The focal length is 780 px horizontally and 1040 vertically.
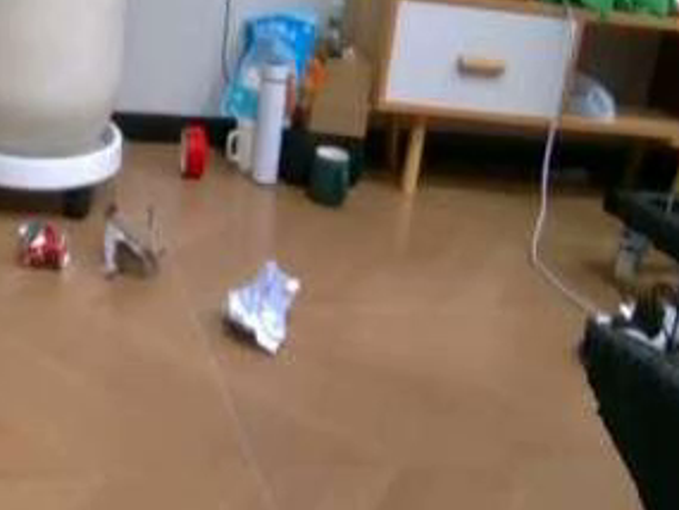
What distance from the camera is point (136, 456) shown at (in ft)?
3.094

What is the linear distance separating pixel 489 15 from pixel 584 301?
60.4 cm

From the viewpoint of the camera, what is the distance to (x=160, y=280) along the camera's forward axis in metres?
1.368

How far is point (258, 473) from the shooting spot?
3.222ft

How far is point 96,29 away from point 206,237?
1.252 feet

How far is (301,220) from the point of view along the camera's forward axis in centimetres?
177.8

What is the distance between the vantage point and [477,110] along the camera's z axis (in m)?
2.059

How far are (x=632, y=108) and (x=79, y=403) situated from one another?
1.911m

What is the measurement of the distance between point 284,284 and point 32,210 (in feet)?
1.926

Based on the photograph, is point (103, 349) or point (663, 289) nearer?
point (103, 349)

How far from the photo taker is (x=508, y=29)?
79.82 inches

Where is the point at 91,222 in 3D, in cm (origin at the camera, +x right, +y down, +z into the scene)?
(-51.2, -5.4, 152.3)

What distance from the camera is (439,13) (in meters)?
1.953

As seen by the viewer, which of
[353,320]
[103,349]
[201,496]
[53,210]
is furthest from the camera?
[53,210]

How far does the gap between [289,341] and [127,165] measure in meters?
0.781

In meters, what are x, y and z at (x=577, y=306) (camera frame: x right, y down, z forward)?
(0.468, 0.081, 1.675)

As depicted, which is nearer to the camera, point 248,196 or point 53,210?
point 53,210

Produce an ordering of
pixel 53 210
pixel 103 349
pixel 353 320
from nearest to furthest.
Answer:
pixel 103 349
pixel 353 320
pixel 53 210

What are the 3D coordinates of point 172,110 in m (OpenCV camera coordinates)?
(-0.459, -0.299, 2.070)

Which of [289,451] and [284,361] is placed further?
[284,361]

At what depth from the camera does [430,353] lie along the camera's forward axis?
53.65 inches

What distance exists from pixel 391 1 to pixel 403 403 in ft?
3.156

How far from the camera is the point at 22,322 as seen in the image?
1146mm
